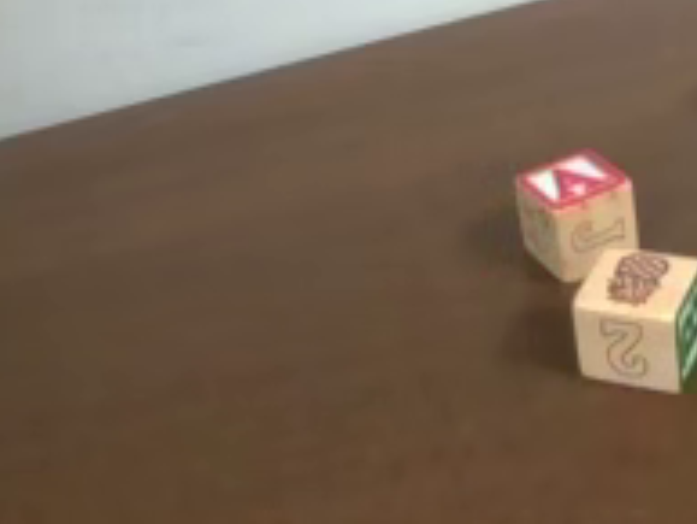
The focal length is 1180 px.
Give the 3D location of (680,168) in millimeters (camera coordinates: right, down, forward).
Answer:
(126, -36, 460)

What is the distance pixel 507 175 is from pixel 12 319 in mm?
210

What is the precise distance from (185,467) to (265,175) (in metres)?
0.185

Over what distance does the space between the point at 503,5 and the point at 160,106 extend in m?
0.190

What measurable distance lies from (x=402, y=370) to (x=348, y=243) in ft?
0.283

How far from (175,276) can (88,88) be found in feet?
0.655

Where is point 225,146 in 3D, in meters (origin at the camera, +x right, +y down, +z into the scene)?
(-0.060, -0.055, 0.558)

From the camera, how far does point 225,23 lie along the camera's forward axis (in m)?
0.616

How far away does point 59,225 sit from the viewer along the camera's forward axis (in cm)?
52.8

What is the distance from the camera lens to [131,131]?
1.961 feet

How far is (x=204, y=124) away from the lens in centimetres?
58.6

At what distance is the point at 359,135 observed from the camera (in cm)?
54.0

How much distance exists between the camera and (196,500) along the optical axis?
36.0cm

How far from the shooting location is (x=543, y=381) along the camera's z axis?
0.373m

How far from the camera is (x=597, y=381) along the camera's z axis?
1.209 ft

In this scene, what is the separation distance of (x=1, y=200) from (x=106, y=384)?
0.180 metres

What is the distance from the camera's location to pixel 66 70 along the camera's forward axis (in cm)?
62.1

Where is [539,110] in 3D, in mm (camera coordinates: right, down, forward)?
(83, -67, 524)
